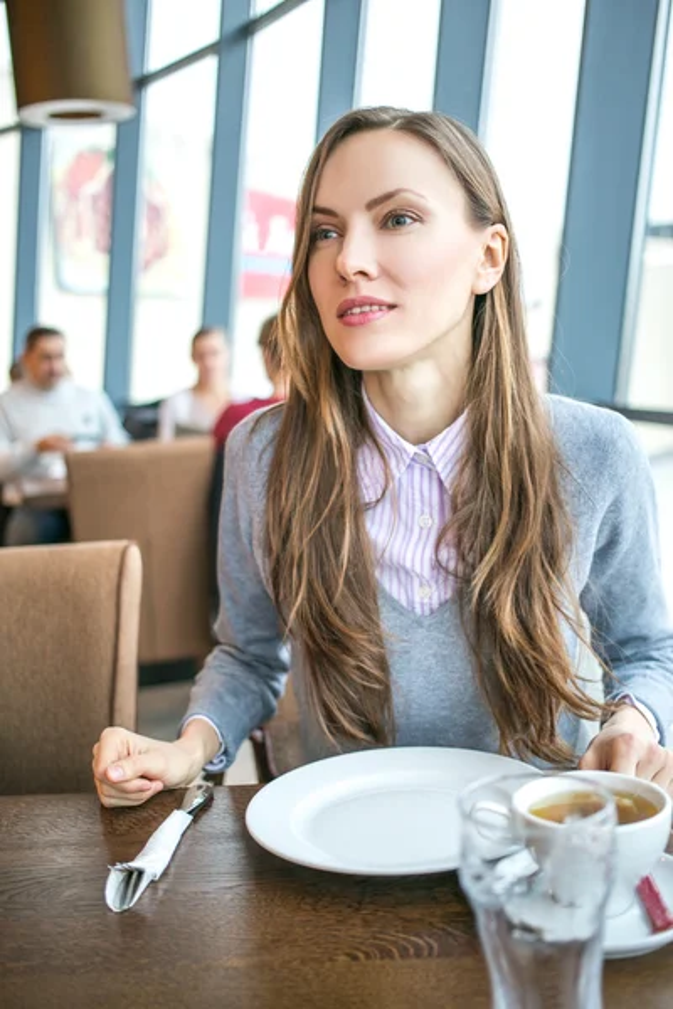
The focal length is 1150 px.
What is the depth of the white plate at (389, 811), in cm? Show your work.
Endpoints: (246, 825), (532, 770)
Actual size: about 25.1 cm
Apparent size = sqrt((532 - 246)^2 + (825 - 770)^2) = 291 px
Depth = focal length * actual size / apparent size = 1150 * 25.1 / 291 = 99.2 cm
